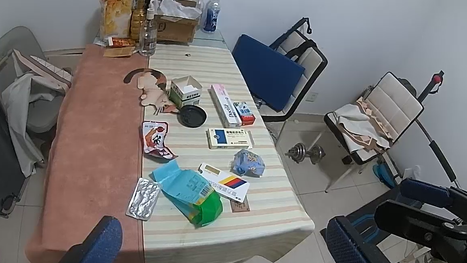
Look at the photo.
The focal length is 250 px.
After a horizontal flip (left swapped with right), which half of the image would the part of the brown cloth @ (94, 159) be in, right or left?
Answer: Right.
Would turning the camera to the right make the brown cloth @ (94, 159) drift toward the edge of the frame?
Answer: Yes.
